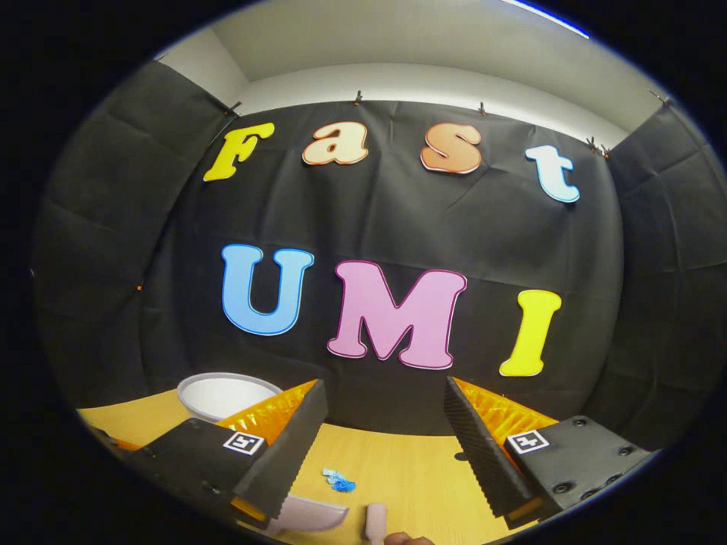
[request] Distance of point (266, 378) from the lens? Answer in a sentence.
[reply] Its depth is about 64.3 centimetres.
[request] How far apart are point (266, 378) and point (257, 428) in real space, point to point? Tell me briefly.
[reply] approx 68.7 centimetres
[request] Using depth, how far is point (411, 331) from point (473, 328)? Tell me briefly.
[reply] Roughly 16.2 centimetres.
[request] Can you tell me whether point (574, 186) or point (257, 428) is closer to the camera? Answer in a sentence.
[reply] That would be point (257, 428).
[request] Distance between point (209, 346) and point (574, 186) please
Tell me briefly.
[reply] Roughly 139.3 centimetres in a straight line.
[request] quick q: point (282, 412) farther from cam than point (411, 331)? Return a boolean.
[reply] False
